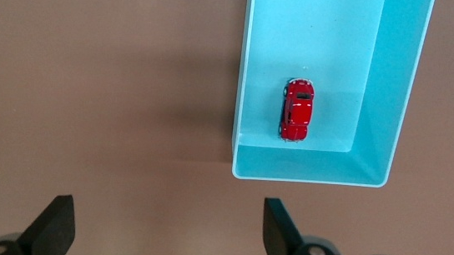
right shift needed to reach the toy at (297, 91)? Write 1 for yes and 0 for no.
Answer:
1
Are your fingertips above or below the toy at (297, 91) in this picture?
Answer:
below
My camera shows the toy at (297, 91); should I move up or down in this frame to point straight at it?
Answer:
up
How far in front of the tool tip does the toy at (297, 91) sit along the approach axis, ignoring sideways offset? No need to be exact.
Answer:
36 centimeters
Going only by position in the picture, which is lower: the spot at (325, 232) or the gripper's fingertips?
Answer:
the spot at (325, 232)
